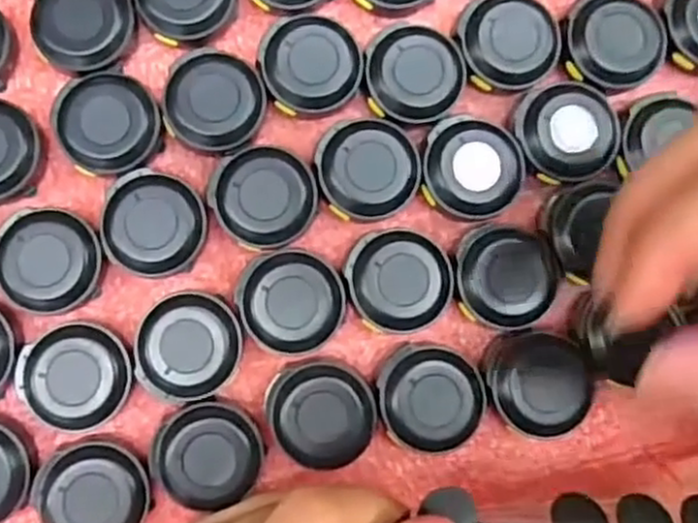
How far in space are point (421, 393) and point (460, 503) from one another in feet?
0.14

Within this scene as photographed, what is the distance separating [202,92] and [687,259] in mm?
130

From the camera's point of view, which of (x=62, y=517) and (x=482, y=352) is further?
(x=482, y=352)

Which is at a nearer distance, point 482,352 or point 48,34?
point 48,34

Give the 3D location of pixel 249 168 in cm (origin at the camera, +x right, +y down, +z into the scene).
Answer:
(-2.8, -2.7, 20.9)

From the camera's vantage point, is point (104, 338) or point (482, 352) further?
point (482, 352)

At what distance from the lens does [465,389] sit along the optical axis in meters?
0.22

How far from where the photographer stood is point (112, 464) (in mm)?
206

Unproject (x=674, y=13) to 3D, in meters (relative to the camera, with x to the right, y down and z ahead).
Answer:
(0.096, -0.074, 0.224)

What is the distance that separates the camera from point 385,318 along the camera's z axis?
21.3 centimetres

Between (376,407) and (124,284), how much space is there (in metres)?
0.08

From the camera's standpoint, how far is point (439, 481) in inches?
8.91

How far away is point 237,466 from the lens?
207mm

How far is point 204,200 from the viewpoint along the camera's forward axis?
0.21m

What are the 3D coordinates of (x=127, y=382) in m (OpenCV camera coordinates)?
(-0.061, 0.033, 0.206)

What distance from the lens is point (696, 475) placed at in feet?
0.73

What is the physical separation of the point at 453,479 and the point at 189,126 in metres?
0.13

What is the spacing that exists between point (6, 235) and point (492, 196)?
0.450ft

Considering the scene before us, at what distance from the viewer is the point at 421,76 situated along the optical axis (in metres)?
0.21

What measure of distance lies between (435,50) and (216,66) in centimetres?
6.4

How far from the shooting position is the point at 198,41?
21.6 cm
